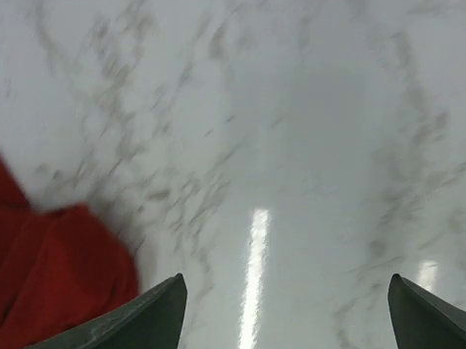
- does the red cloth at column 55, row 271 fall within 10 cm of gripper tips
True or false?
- false
